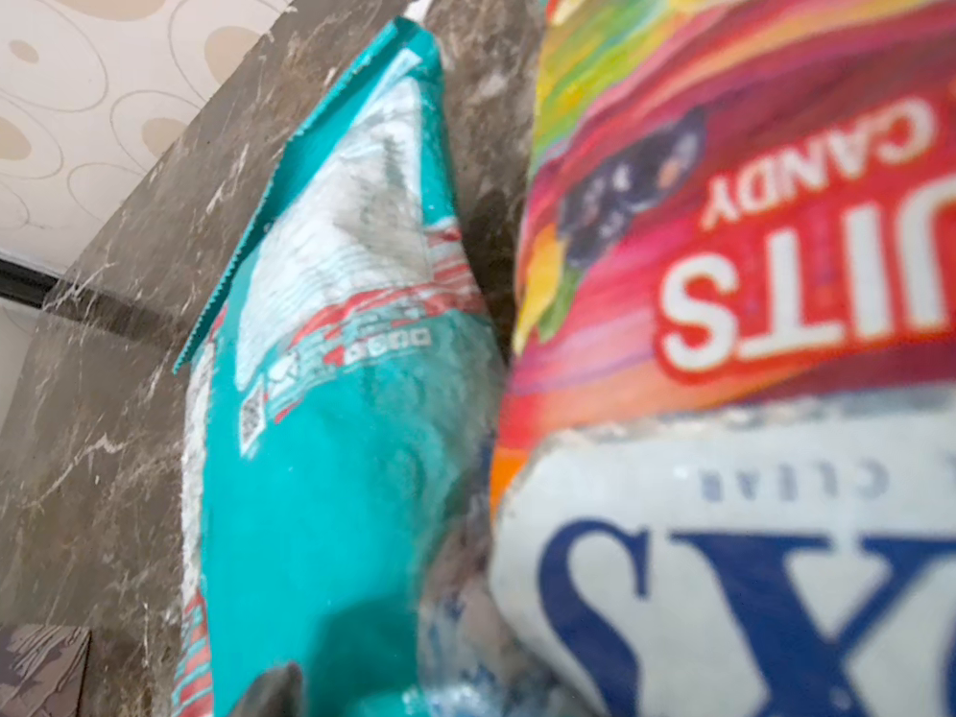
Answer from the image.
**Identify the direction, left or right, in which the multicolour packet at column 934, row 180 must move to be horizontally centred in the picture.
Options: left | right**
left

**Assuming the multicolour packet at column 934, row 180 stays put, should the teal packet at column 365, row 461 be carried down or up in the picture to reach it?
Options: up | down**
up

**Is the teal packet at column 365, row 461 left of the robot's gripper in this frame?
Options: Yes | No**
Yes

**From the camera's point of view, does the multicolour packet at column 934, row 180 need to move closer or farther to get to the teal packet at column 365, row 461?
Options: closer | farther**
farther

